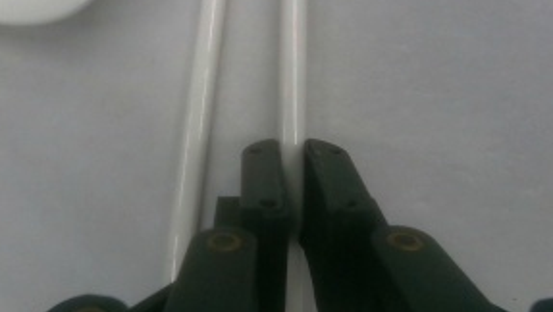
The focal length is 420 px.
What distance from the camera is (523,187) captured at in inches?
4.58

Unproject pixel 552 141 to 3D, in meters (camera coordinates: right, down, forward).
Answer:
(0.073, -0.004, 0.115)

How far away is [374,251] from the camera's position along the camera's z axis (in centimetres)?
6.6

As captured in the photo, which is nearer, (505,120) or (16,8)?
(16,8)

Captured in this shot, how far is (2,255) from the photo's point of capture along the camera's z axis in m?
0.117

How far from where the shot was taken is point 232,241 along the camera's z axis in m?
0.066

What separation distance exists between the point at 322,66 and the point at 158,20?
4.5 cm

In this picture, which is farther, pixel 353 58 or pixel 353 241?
pixel 353 58

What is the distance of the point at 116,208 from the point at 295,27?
70 mm

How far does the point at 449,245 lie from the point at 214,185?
2.63 inches

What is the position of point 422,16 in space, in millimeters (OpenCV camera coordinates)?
(38, -36, 110)

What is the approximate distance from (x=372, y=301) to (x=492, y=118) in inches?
2.83

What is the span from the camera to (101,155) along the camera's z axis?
113mm

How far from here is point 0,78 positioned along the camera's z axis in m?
0.110

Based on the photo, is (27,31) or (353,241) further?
(27,31)

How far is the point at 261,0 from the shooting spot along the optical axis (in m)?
0.109

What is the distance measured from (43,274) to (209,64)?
7.7 cm

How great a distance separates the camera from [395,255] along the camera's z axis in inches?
2.54

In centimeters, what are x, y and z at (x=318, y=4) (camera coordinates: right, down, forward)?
(1.1, -4.0, 10.9)

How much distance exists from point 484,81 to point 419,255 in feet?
0.221

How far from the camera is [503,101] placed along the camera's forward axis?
0.371ft
